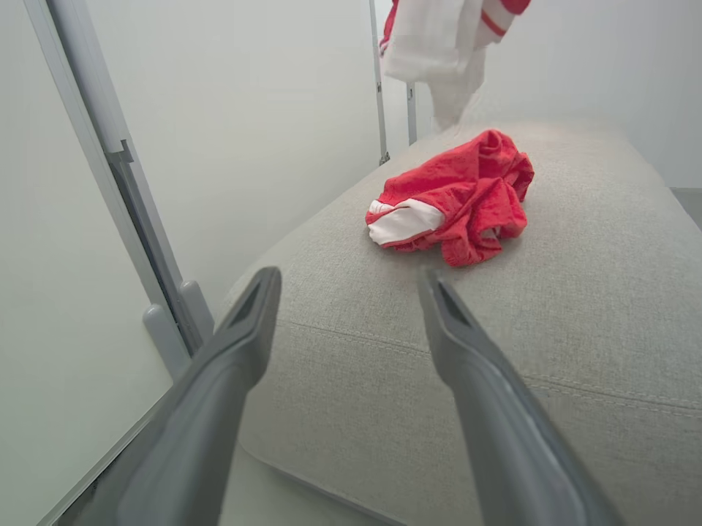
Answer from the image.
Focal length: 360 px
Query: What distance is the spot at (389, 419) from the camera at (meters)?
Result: 0.319 m
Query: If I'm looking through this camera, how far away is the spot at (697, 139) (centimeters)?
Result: 105.3 cm
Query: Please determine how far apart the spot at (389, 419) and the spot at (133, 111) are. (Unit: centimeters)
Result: 57.4 cm
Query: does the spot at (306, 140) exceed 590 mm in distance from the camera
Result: Yes
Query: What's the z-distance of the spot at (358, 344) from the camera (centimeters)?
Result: 33.1 cm
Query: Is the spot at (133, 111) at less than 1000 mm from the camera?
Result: Yes
